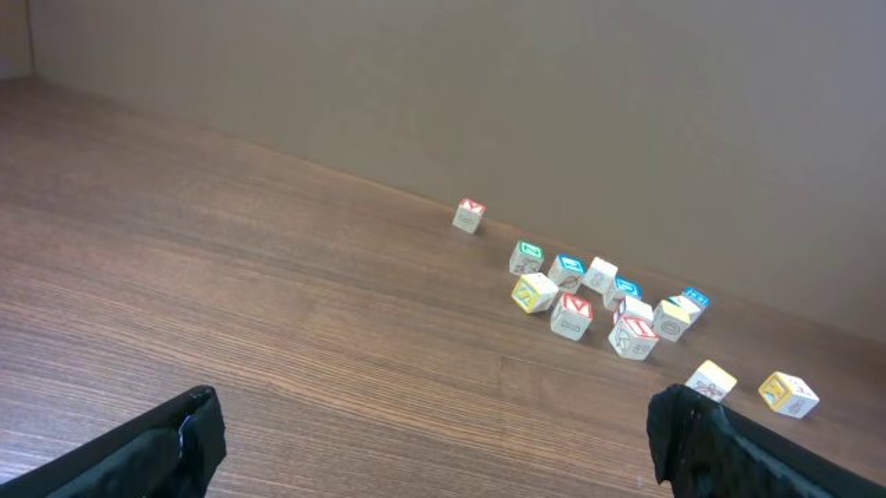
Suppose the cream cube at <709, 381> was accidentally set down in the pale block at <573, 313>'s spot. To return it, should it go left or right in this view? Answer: right
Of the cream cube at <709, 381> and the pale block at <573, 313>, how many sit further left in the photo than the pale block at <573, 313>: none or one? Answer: none
